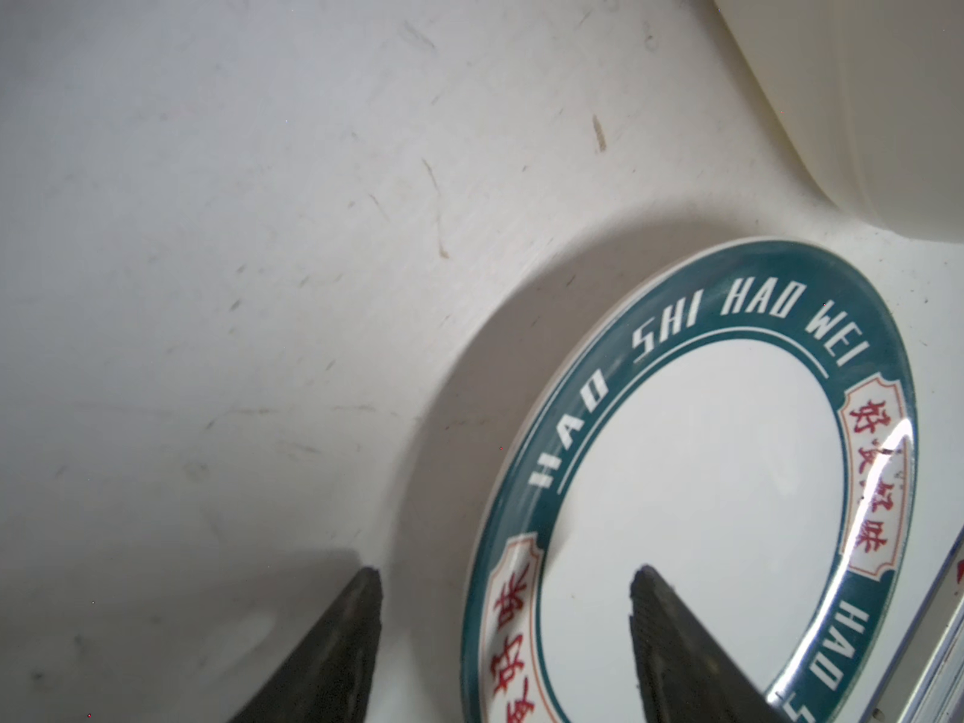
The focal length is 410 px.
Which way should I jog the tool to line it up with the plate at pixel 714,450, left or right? right
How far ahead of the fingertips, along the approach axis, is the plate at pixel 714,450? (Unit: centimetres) 4.5cm
